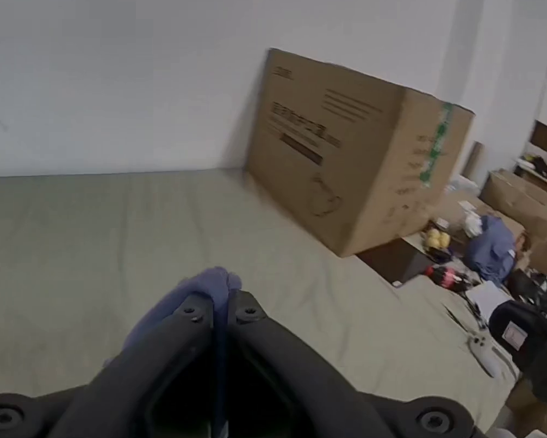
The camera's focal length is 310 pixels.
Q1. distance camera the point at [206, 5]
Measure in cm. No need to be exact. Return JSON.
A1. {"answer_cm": 81}

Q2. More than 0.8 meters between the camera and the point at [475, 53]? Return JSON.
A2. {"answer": true}

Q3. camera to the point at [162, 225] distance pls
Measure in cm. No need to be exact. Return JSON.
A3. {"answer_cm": 78}

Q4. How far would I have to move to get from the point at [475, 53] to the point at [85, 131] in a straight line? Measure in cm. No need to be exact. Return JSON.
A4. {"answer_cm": 236}

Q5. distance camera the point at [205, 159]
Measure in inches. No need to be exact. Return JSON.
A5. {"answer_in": 45}

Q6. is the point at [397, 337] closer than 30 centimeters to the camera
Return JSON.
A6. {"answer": false}

